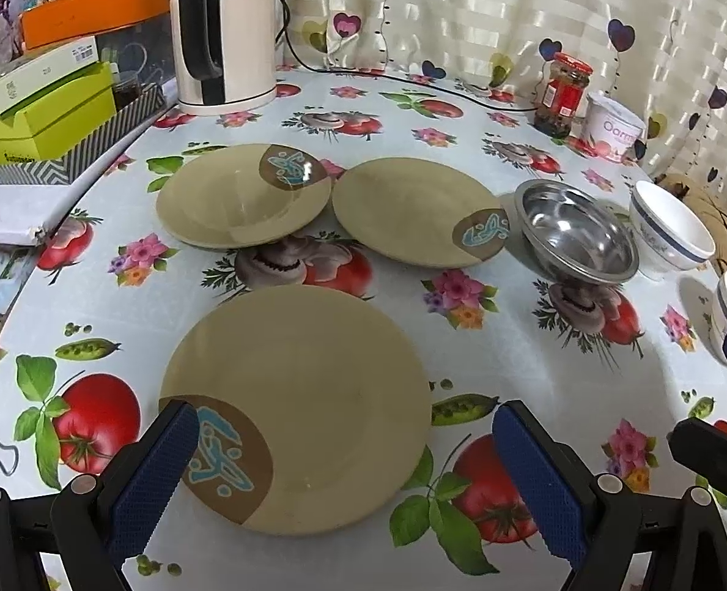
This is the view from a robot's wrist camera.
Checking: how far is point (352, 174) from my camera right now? 0.320 m.
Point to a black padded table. This photo doesn't show any black padded table.
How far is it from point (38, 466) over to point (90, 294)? 0.134 m.
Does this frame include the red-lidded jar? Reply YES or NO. YES.
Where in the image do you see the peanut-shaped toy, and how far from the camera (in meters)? No peanut-shaped toy in view, so I can't say.
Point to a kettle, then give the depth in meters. (228, 23), 0.337 m
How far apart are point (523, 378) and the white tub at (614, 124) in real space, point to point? 0.485 m.
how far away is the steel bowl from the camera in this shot 0.318 m.
